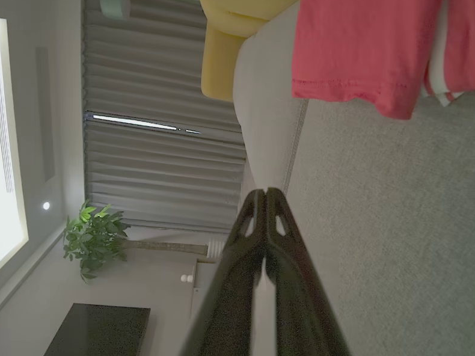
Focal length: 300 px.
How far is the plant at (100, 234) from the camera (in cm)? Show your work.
Physical size ≈ 72.3 cm
Endpoints: (70, 260), (121, 217)
Apparent size = sqrt((121 - 70)^2 + (260 - 217)^2) = 67 px
Distance = focal length * physical size / apparent size = 300 * 72.3 / 67 = 323.7 cm
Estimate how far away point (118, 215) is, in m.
3.348
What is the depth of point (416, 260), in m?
0.162
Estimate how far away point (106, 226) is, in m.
3.306
